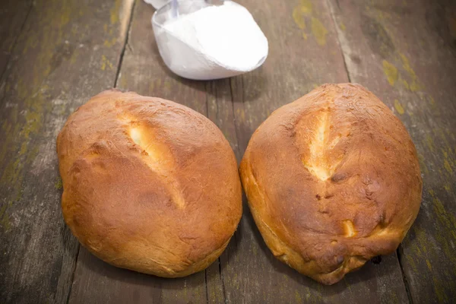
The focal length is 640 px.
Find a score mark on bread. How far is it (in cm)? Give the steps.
Position in the image: (157, 159)
Edges: (135, 123), (185, 205)
Size in pixels = √((185 − 135)² + (205 − 123)²) = 96 px
Physical size ≈ 9.9 cm
Distance = focal length × physical size ÷ size in pixels = 640 × 9.9 ÷ 96 = 66.0 cm
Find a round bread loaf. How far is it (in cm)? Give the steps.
Position in the image: (331, 181)
Edges: (321, 281), (345, 83)
Size in pixels = √((345 − 321)² + (281 − 83)²) = 199 px
Physical size ≈ 20.4 cm
Distance = focal length × physical size ÷ size in pixels = 640 × 20.4 ÷ 199 = 65.6 cm
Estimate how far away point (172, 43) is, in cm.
86.6
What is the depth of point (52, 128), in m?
0.819
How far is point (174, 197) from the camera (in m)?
0.640
